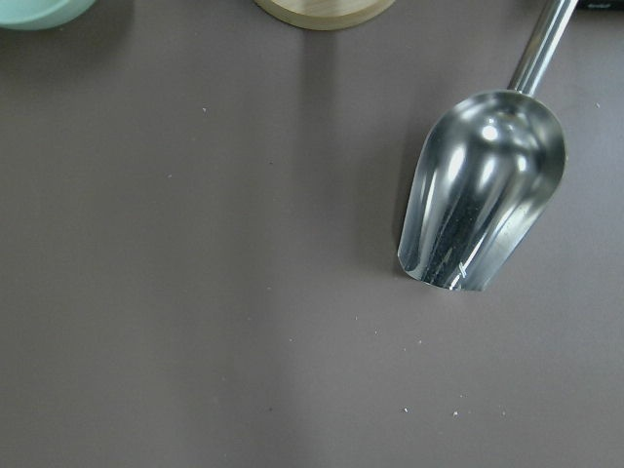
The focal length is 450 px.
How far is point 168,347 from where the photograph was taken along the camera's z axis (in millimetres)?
355

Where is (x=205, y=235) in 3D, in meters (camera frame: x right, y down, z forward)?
(-0.084, 0.002, 0.351)

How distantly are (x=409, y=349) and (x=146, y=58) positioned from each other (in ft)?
0.996

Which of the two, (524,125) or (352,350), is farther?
(352,350)

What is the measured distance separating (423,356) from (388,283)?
64 millimetres

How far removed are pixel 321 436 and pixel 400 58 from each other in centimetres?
30.1

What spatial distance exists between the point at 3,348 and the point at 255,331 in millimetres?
201

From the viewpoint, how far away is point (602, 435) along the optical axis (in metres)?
0.358

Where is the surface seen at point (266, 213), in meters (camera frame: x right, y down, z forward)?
(-0.036, -0.015, 0.350)

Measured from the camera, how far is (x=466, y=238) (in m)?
0.326

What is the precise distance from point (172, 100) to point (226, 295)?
6.14 inches

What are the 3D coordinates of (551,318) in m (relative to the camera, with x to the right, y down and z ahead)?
(0.187, 0.067, 0.353)

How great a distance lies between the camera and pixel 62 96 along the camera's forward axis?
1.131ft

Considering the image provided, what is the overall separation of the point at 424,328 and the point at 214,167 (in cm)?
20.7

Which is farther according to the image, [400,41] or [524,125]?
[400,41]

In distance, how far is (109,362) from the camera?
0.356 metres

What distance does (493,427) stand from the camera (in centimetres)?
35.8

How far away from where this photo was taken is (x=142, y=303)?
35.3 cm

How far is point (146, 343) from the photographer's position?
355 mm

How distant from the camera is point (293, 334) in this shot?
0.355m
